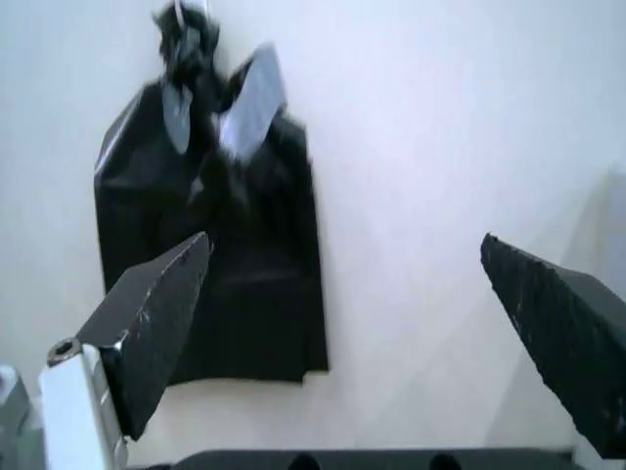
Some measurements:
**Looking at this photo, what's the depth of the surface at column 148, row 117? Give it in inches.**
16.9 in.

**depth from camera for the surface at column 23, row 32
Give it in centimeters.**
47.1 cm.

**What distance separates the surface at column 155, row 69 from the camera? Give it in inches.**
18.3 in.

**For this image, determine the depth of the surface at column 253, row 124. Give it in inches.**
12.4 in.

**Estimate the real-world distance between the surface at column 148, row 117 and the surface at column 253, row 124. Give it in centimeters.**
20.2 cm.

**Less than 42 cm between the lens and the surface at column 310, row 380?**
No.

